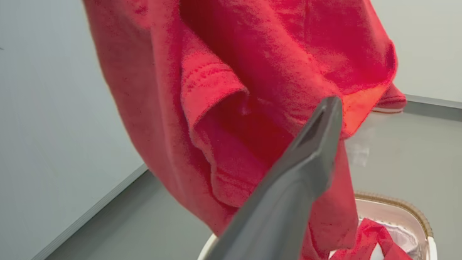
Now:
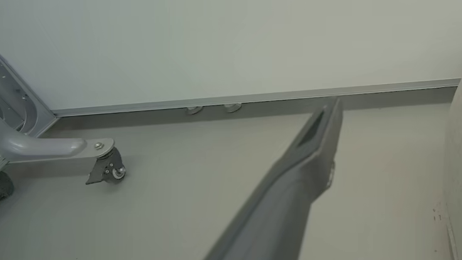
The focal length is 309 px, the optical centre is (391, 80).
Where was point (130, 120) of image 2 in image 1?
hidden
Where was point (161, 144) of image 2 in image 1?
hidden
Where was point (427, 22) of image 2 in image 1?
out of view
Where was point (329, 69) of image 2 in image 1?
out of view
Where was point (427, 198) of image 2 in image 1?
out of view
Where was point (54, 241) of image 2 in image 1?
hidden
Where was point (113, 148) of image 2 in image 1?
hidden
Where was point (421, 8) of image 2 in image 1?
out of view
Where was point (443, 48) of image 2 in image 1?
out of view
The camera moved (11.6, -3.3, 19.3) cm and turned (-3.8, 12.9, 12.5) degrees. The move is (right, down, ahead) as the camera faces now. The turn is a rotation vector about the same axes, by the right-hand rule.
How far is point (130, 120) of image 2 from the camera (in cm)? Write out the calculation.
In image 1: hidden, so can't triangulate
Estimated depth ≈ 71.6 cm
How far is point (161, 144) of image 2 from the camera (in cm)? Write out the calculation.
In image 1: hidden, so can't triangulate
Estimated depth ≈ 64.6 cm
